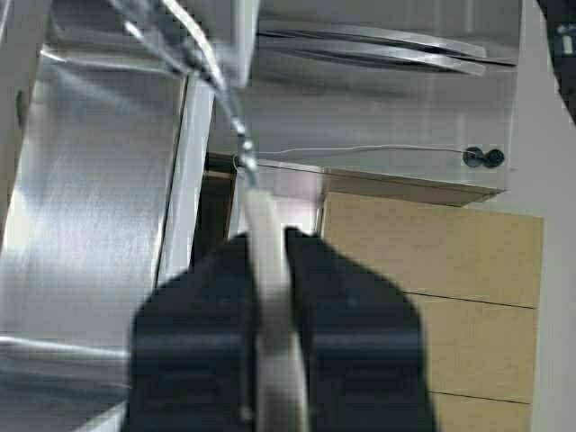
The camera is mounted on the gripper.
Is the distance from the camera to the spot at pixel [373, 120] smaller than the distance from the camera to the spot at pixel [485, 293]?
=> Yes
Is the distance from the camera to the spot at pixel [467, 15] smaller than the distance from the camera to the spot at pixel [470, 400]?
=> Yes
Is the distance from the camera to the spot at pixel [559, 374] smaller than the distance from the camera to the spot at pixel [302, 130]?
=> No
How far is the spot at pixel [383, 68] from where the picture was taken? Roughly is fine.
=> Depth: 1.9 meters.
